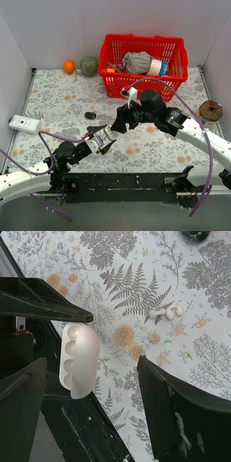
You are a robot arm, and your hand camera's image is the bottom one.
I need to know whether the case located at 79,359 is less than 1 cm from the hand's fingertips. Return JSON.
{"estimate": false}
